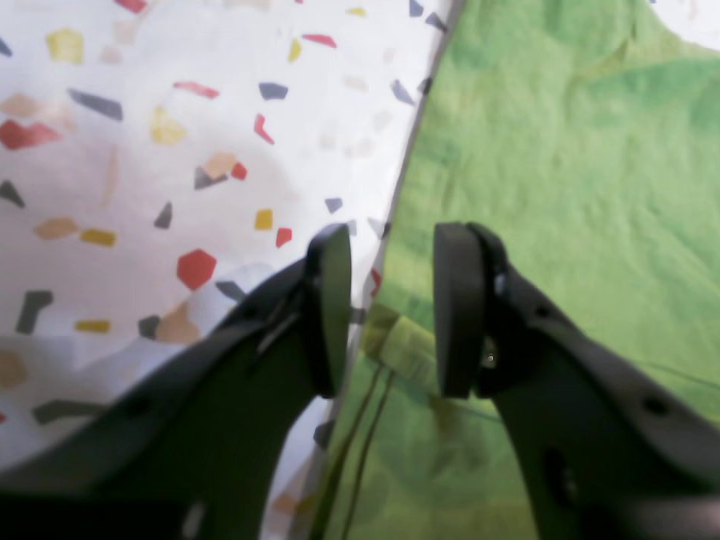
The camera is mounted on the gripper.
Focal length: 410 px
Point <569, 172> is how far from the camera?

Depth: 189 millimetres.

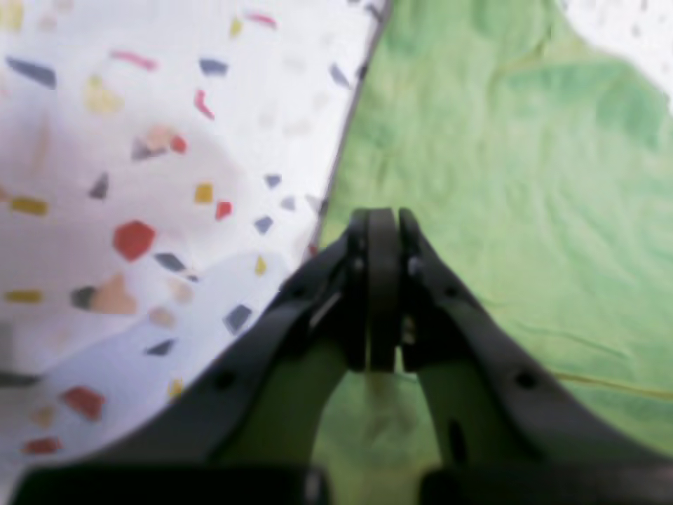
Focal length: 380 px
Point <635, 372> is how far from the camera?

Depth: 232 millimetres.

